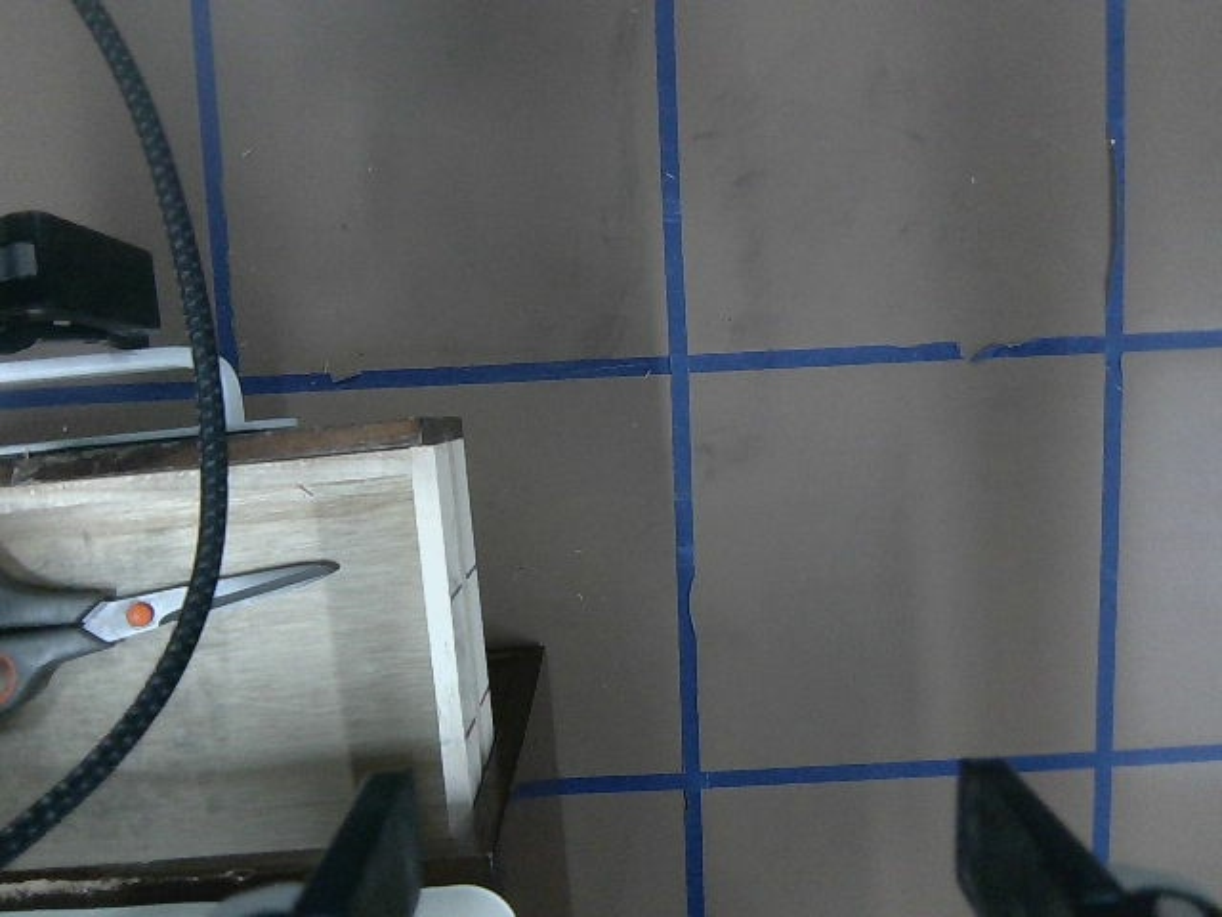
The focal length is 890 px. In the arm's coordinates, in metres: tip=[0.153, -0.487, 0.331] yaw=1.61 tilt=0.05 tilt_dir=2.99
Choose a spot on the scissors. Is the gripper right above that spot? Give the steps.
Scissors: pixel (48, 625)
Where the gripper would land: (636, 535)
Offset right in the image ≈ -0.246 m
Offset up in the image ≈ -0.013 m
Image right, in the arm's axes = (cos(yaw), sin(yaw)) = (cos(1.61), sin(1.61)) = (-0.039, 0.999)
Image up, in the arm's axes = (-sin(yaw), cos(yaw)) = (-0.999, -0.039)
Move = offset right × image right + offset up × image up = -0.246 × (-0.039, 0.999) + (-0.013) × (-0.999, -0.039) = (0.023, -0.245) m
New position = tip + move = (0.153, -0.487) + (0.023, -0.245) = (0.176, -0.732) m
Length of the move = √(0.023² + (-0.245)²) = 0.246 m
Lined up (within 0.02 m)? 0.246 ≥ 0.02, so no
